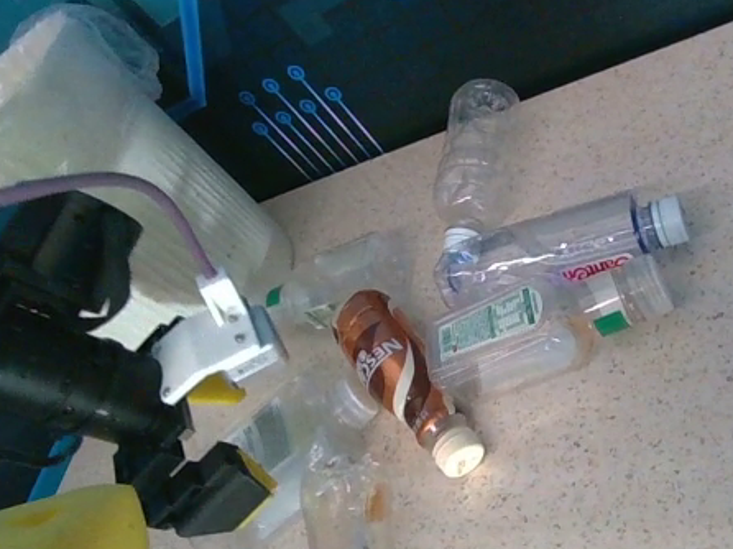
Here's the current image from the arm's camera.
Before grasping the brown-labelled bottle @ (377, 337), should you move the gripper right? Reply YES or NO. NO
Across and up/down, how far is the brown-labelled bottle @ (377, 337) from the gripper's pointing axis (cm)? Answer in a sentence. Go 5.7 cm left and 17.6 cm down.
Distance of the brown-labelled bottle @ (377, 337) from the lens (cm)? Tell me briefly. About 47.3 cm.
